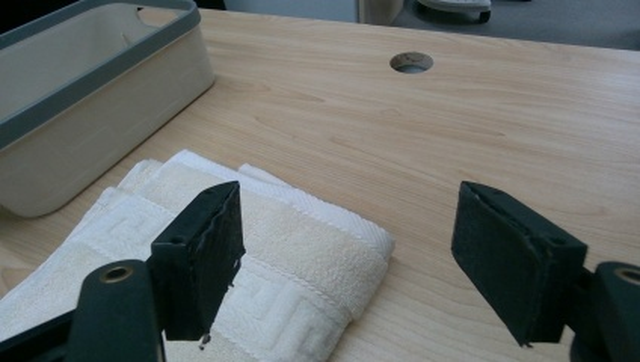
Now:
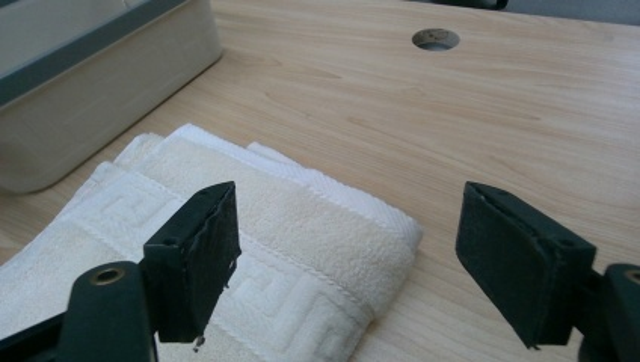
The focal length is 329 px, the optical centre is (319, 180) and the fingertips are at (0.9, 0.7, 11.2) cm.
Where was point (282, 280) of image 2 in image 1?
[269, 287]
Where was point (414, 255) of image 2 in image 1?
[387, 262]
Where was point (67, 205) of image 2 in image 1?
[76, 228]
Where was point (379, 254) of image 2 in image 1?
[354, 262]
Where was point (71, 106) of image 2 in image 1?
[77, 136]
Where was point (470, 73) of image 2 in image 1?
[442, 93]
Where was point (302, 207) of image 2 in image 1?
[287, 223]
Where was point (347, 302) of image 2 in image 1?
[327, 305]
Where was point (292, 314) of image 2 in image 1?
[278, 317]
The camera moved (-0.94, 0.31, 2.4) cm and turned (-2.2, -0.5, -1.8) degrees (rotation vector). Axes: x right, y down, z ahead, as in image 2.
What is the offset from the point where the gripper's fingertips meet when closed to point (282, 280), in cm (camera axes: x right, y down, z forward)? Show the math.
In image 1: (269, 287)
Lens distortion: small
Without the rotation = (269, 287) rotated by (2.2, 0.5, 1.8) degrees = (269, 272)
Parallax in x = 269 - 282 = -13 px
Pixels from centre = 269 - 319 = -50 px
Depth = (focal length * move right - pixels from centre * move ahead) / parallax = (329 * (-0.94) - (-50) * 2.4) / (-13) = (-309.26 - (-120)) / (-13) = -189.26 / (-13) = 14.6 cm
Right of the camera = (x - centre x) * depth / focal length = (282 - 319) * 14.6 / 329 = -1.6 cm
Down from the camera = (y - centre y) * depth / focal length = (280 - 180) * 14.6 / 329 = 4.4 cm
Offset = (right, down, depth) - fingertips = (-1.6, 4.4, 14.6) - (0.9, 0.7, 11.2) = (-2.5, 3.7, 3.4) cm
Would closing now pinch that exact spot? no
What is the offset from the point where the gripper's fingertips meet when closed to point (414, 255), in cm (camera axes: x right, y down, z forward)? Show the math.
In image 1: (387, 262)
Lens distortion: small
Without the rotation = (387, 262) rotated by (2.2, 0.5, 1.8) degrees = (387, 251)
Parallax in x = 387 - 414 = -27 px
Pixels from centre = 387 - 319 = 68 px
Depth = (focal length * move right - pixels from centre * move ahead) / parallax = (329 * (-0.94) - 68 * 2.4) / (-27) = (-309.26 - 163.2) / (-27) = -472.46 / (-27) = 17.5 cm
Right of the camera = (x - centre x) * depth / focal length = (414 - 319) * 17.5 / 329 = 5.1 cm
Down from the camera = (y - centre y) * depth / focal length = (255 - 180) * 17.5 / 329 = 4.0 cm
Offset = (right, down, depth) - fingertips = (5.1, 4.0, 17.5) - (0.9, 0.7, 11.2) = (4.2, 3.3, 6.3) cm
Would closing now pinch that exact spot? no
